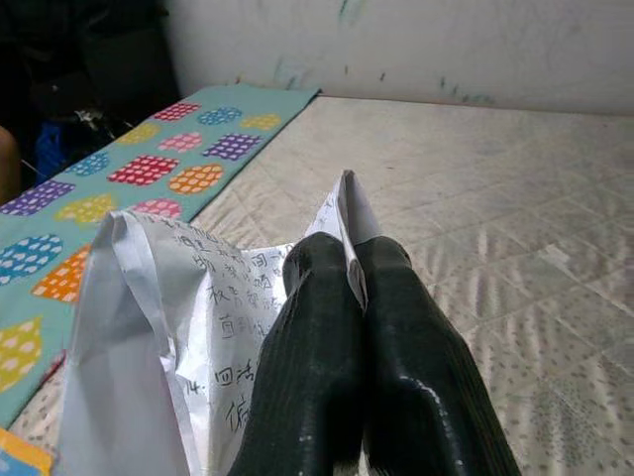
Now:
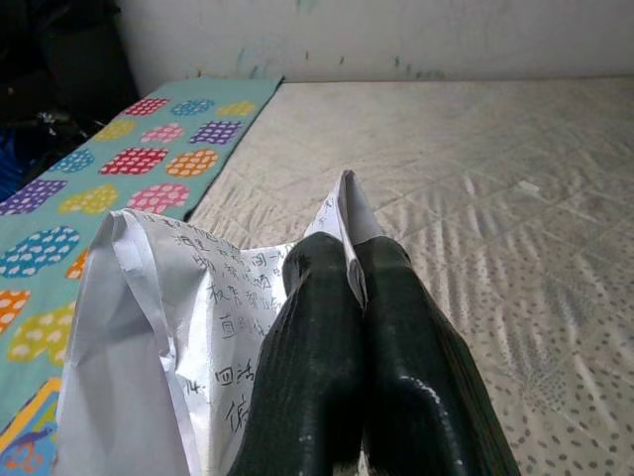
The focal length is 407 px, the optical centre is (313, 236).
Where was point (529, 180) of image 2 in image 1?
[559, 245]
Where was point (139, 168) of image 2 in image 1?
[145, 178]
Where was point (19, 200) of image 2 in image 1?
[27, 200]
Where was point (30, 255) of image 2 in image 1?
[11, 262]
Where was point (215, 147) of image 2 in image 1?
[225, 163]
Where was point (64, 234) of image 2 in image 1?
[50, 243]
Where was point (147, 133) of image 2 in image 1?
[166, 140]
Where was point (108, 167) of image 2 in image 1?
[118, 174]
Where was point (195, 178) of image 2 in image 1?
[194, 195]
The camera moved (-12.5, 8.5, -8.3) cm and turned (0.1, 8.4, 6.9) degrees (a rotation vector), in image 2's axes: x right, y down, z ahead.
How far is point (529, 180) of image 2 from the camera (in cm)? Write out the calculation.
Same point in image 1: (559, 245)
Lens distortion: small
Without the rotation = (559, 245) rotated by (-0.1, -8.4, -6.9) degrees = (483, 221)
Shift in x = 483 - 529 = -46 px
Pixels from centre = 483 - 313 = 170 px
Depth = (focal length * move right - pixels from centre * move ahead) / shift = (407 * (-12.5) - 170 * (-8.3)) / (-46) = (-5087.5 - (-1411)) / (-46) = -3676.5 / (-46) = 79.9 cm
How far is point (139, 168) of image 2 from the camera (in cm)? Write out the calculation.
Same point in image 1: (145, 178)
Lens distortion: small
Without the rotation = (145, 178) rotated by (-0.1, -8.4, -6.9) degrees = (64, 200)
Shift in x = 64 - 139 = -75 px
Pixels from centre = 64 - 313 = -249 px
Depth = (focal length * move right - pixels from centre * move ahead) / shift = (407 * (-12.5) - (-249) * (-8.3)) / (-75) = (-5087.5 - 2066.7) / (-75) = -7154.2 / (-75) = 95.4 cm
